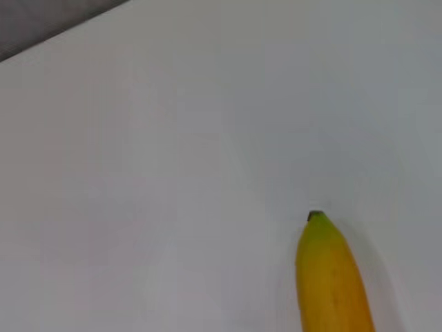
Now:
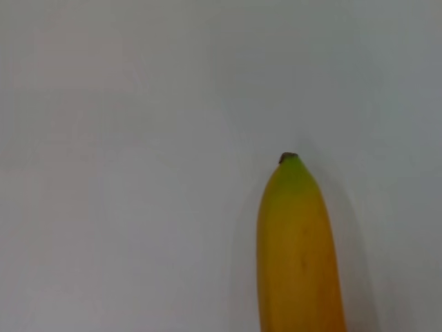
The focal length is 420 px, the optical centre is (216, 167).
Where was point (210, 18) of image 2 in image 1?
[250, 141]
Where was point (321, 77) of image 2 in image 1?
[352, 188]
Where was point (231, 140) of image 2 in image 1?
[276, 247]
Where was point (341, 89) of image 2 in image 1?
[371, 197]
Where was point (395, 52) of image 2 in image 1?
[416, 163]
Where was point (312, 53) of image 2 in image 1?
[342, 167]
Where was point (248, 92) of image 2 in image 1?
[288, 203]
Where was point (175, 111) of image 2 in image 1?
[224, 222]
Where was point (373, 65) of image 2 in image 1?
[398, 175]
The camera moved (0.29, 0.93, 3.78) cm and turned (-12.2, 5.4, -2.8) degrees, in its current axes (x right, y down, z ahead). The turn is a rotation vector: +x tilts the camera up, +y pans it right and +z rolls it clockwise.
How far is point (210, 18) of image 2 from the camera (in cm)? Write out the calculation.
Match in image 1: (250, 141)
Lens distortion: small
With the camera's turn undone = (250, 141) rotated by (12.2, -5.4, 2.8) degrees = (214, 50)
Parallax in y = 50 - 18 = 32 px
Pixels from centre = 50 - 167 = -117 px
Depth = (focal length · move down - pixels from centre · move ahead) / parallax = (420 · 0.93 - (-117) · 3.78) / 32 = (390.6 - (-442.26)) / 32 = 832.86 / 32 = 26.0 cm
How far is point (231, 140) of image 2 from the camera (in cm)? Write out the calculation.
Match in image 1: (276, 247)
Lens distortion: small
With the camera's turn undone = (276, 247) rotated by (12.2, -5.4, 2.8) degrees = (233, 158)
Parallax in y = 158 - 140 = 18 px
Pixels from centre = 158 - 167 = -9 px
Depth = (focal length · move down - pixels from centre · move ahead) / parallax = (420 · 0.93 - (-9) · 3.78) / 18 = (390.6 - (-34.02)) / 18 = 424.62 / 18 = 23.6 cm
